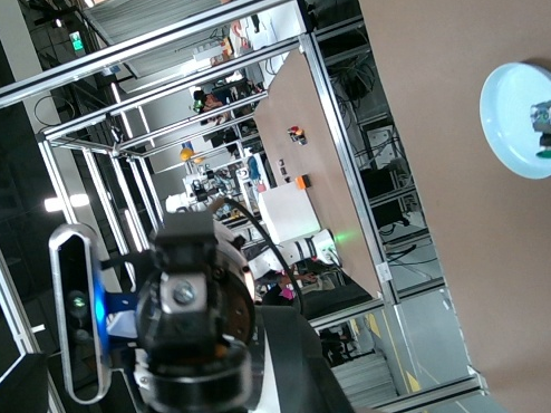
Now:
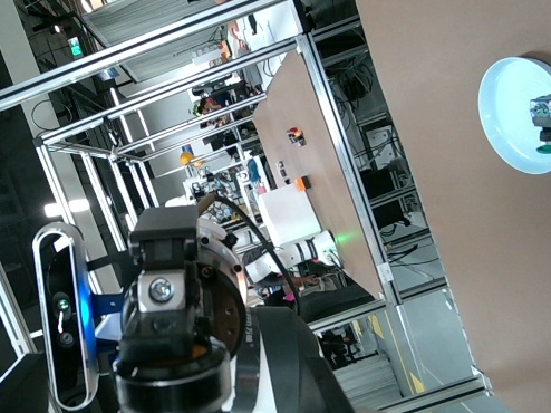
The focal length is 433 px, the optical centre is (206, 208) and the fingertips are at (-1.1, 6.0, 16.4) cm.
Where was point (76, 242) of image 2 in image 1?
[92, 243]
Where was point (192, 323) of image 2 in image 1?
[213, 323]
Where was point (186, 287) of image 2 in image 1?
[207, 290]
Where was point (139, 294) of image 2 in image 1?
[163, 296]
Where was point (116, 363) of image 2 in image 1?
[146, 360]
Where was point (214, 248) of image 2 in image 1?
[223, 249]
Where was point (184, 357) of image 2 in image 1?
[208, 356]
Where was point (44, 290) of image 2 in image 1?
[61, 289]
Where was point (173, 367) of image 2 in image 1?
[197, 365]
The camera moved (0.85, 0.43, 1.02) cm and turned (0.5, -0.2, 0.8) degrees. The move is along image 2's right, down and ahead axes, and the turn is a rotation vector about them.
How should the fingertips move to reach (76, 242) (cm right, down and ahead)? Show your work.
Same point in image 1: (92, 243)
Lens distortion: small
Without the rotation = (92, 243) rotated by (-0.5, 0.2, -0.8) degrees = (94, 248)
Disparity in x = 94 − 76 = 18 px
Pixels from centre = 94 − 206 = -112 px
Depth = (focal length × move right − pixels from centre × move ahead) ÷ disparity = (433 × 0.85 − (-112) × 1.02) ÷ 18 = (368.05 − (-114.24)) ÷ 18 = 482.29 ÷ 18 = 26.8 cm
Right of the camera = (x − centre x) × depth ÷ focal length = (76 − 206) × 26.8 ÷ 433 = -8.0 cm
Down from the camera = (y − centre y) × depth ÷ focal length = (242 − 208) × 26.8 ÷ 433 = 2.1 cm
Offset = (right, down, depth) − fingertips = (-8.0, 2.1, 26.8) − (-1.1, 6.0, 16.4) = (-6.9, -3.9, 10.4) cm
If I closed now, would that point be between the fingertips? no
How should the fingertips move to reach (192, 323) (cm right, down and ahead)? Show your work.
Same point in image 1: (213, 323)
Lens distortion: small
Without the rotation = (213, 323) rotated by (-0.5, 0.2, -0.8) degrees = (216, 327)
Disparity in x = 216 − 192 = 24 px
Pixels from centre = 216 − 206 = 10 px
Depth = (focal length × move right − pixels from centre × move ahead) ÷ disparity = (433 × 0.85 − 10 × 1.02) ÷ 24 = (368.05 − 10.2) ÷ 24 = 357.85 ÷ 24 = 14.9 cm
Right of the camera = (x − centre x) × depth ÷ focal length = (192 − 206) × 14.9 ÷ 433 = -0.5 cm
Down from the camera = (y − centre y) × depth ÷ focal length = (323 − 208) × 14.9 ÷ 433 = 4.0 cm
Offset = (right, down, depth) − fingertips = (-0.5, 4.0, 14.9) − (-1.1, 6.0, 16.4) = (0.6, -2.0, -1.5) cm
If I closed now, would that point be between the fingertips? no
